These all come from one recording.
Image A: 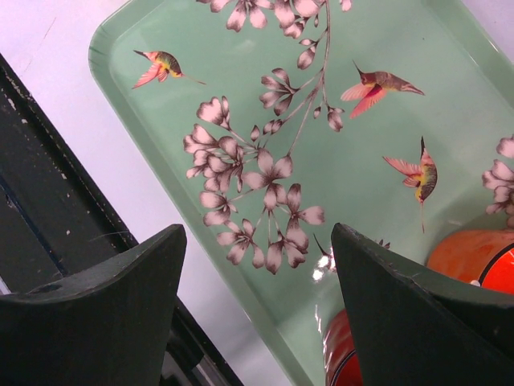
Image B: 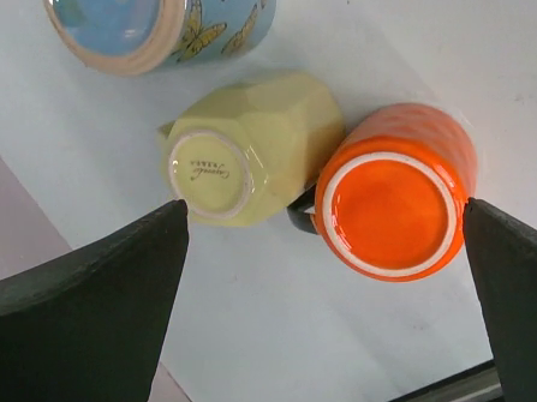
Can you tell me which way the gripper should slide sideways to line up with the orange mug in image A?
right
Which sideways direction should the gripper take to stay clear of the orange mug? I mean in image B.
left
